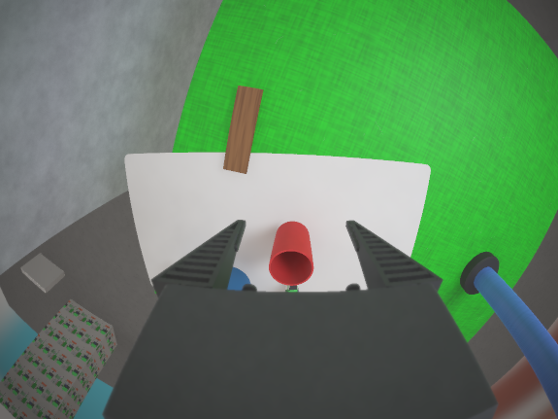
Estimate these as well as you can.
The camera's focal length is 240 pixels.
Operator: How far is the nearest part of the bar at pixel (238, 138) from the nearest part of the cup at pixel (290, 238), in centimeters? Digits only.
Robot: 8.5
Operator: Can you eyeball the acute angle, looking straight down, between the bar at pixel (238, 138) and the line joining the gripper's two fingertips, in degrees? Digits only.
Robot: 78
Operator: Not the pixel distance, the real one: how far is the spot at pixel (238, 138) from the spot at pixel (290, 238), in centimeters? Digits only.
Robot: 13.9
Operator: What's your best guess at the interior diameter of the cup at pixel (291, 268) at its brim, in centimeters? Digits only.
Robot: 4.8
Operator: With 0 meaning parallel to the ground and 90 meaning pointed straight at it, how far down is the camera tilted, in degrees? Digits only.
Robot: 67
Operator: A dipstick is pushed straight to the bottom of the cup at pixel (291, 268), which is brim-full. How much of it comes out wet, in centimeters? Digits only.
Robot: 7.5
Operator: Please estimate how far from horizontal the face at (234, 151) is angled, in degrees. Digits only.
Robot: 0
